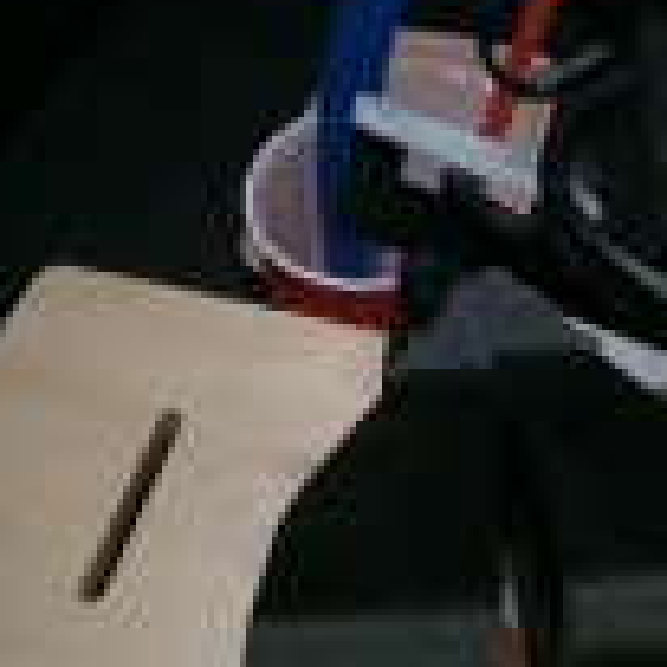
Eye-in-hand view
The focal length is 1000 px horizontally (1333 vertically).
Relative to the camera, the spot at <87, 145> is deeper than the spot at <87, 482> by 11.3 inches.
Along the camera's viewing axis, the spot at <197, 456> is 12.8 inches out.
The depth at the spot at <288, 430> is 12.9 inches.
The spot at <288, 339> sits 13.9 inches from the camera.
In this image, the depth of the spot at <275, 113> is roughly 24.3 inches.
